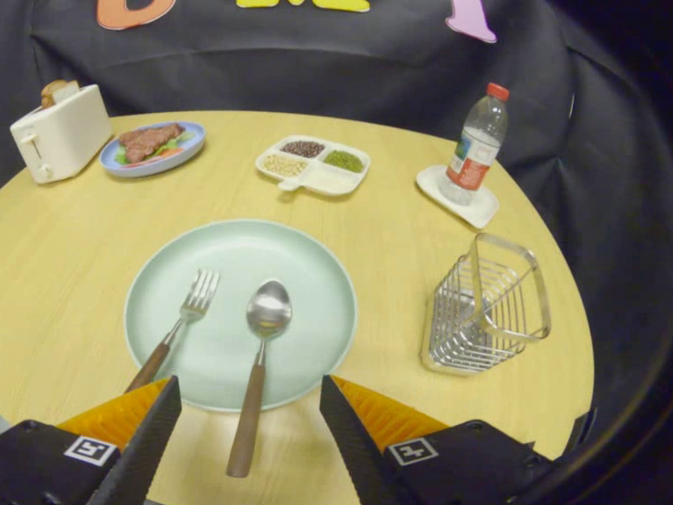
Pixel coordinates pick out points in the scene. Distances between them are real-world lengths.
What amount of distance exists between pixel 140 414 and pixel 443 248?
36.5 cm

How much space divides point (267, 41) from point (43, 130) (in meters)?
0.603

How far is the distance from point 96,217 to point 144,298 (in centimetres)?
19.3

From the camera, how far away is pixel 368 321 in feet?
0.858

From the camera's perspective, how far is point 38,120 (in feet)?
0.674

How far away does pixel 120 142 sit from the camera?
0.377m

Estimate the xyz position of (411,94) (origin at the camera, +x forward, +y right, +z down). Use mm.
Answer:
(699, 254, -511)

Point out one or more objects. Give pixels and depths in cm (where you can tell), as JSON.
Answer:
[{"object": "white toaster", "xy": [60, 134], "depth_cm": 25.7}, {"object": "pale green plate", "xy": [306, 275], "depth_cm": 27.6}, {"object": "empty wire cutlery holder", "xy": [486, 306]}, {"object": "fork", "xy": [188, 313], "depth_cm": 22.0}, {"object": "water bottle", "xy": [475, 145]}, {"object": "spoon", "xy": [260, 356], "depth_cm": 20.5}]

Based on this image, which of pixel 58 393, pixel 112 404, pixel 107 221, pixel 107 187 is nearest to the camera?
pixel 112 404

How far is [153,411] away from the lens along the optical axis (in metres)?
0.083

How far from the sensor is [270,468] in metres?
0.148

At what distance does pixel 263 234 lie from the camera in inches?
11.49

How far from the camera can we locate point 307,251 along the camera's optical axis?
0.284 meters

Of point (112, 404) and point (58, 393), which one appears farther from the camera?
point (58, 393)

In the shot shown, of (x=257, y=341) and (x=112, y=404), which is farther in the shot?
(x=257, y=341)

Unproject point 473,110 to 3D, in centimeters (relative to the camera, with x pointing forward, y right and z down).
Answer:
(33.8, 22.0, -23.0)

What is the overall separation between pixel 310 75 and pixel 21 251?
0.794m

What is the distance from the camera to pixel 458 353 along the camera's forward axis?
7.94 inches
